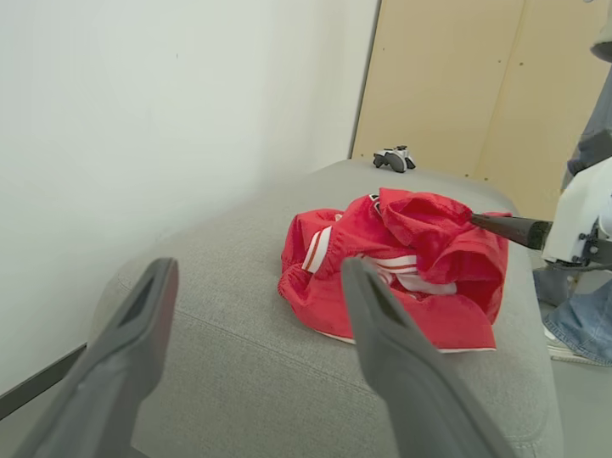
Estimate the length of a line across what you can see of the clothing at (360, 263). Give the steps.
True span ≈ 25.5 cm
Endpoints: (282, 255), (504, 278)
Span in the image = √((504 − 282)² + (278 − 255)²) = 223 px
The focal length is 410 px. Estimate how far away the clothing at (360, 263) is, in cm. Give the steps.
Distance from the camera = focal length × true span / span in the image = 410 × 25.5 / 223 = 46.9 cm
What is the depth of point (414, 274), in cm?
46.7
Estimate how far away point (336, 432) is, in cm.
42.8
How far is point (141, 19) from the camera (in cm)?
78.1
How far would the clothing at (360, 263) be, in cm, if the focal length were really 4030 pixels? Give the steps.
Distance from the camera = focal length × true span / span in the image = 4030 × 25.5 / 223 = 460.8 cm
